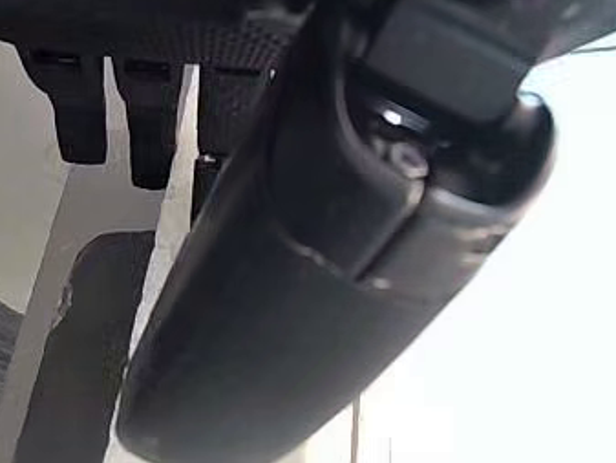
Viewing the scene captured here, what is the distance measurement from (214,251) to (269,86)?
0.018 m

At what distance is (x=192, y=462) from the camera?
0.236ft

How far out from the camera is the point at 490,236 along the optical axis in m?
0.051

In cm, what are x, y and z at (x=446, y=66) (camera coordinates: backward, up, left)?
(-5.0, 1.4, -1.2)

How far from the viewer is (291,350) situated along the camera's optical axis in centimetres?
6.1

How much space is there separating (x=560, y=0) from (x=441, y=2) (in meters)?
0.011

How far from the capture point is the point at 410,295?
0.183 feet

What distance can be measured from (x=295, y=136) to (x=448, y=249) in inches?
0.68

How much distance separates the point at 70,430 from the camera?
4.19 inches

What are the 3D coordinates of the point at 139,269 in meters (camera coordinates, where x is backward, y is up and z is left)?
(-0.123, -0.009, 0.039)

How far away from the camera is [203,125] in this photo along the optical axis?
0.109m

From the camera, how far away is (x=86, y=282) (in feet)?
0.400

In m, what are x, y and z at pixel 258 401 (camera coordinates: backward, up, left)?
(-0.065, -0.020, 0.006)

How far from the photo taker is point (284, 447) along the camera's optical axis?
0.234 ft

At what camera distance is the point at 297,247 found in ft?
0.176

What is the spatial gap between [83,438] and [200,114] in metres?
0.068

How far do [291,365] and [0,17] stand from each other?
0.188 feet

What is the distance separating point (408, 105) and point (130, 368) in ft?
0.170
